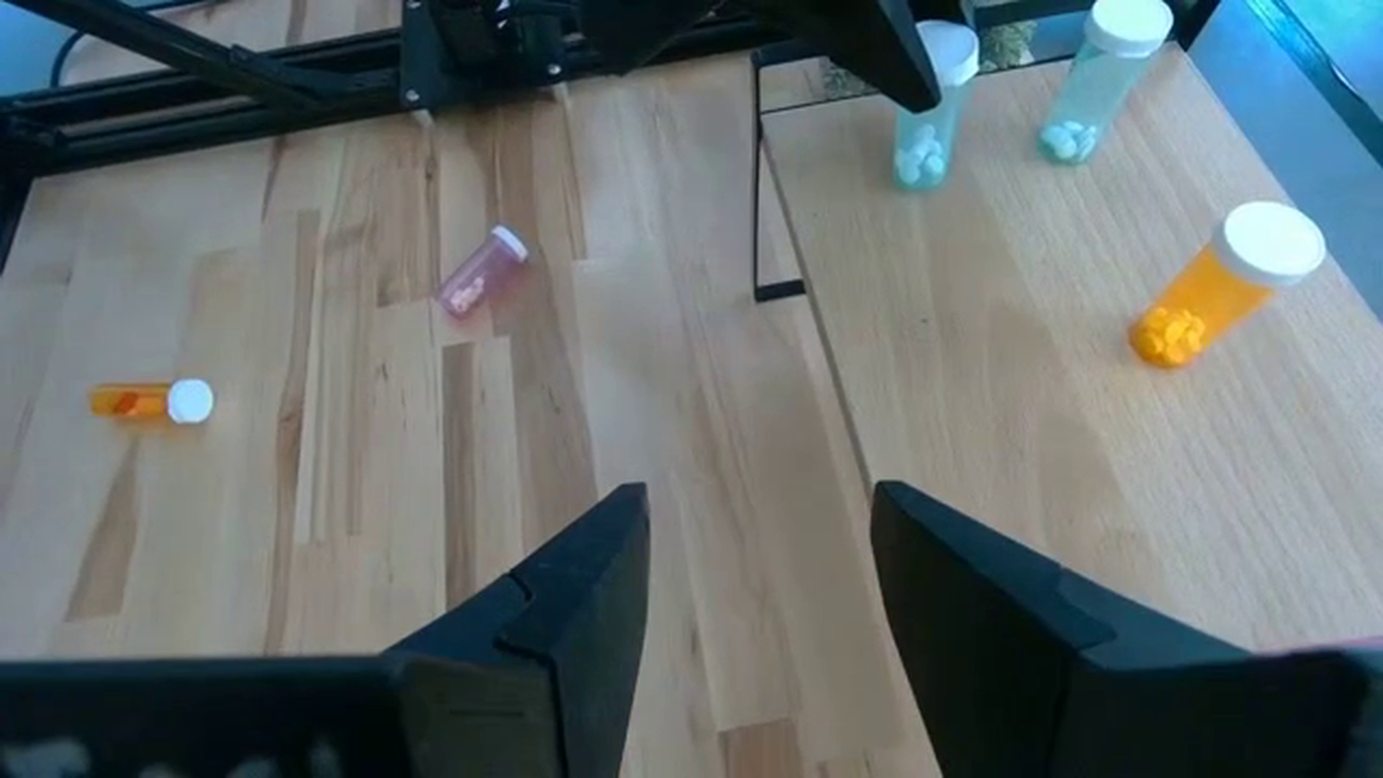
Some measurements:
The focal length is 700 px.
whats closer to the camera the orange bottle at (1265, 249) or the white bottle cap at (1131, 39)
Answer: the orange bottle
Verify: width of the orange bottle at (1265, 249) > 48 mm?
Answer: no
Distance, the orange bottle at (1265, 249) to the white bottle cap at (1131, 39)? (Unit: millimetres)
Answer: 91 mm
